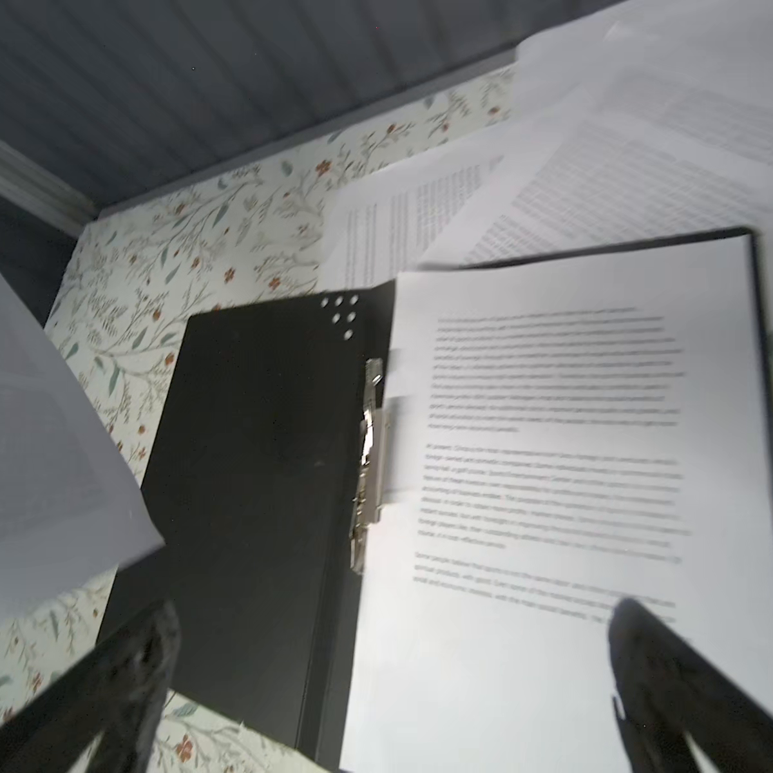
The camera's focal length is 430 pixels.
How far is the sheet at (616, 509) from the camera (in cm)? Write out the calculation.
Physical span ≈ 21.7 cm
Edges: (370, 532), (771, 496)
Span in the image = √((771 − 370)² + (532 − 496)²) = 403 px
Distance = focal length × physical span ÷ span in the image = 430 × 21.7 ÷ 403 = 23.2 cm
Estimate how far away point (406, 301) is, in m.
0.323
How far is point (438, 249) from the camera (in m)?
0.345
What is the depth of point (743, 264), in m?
0.239
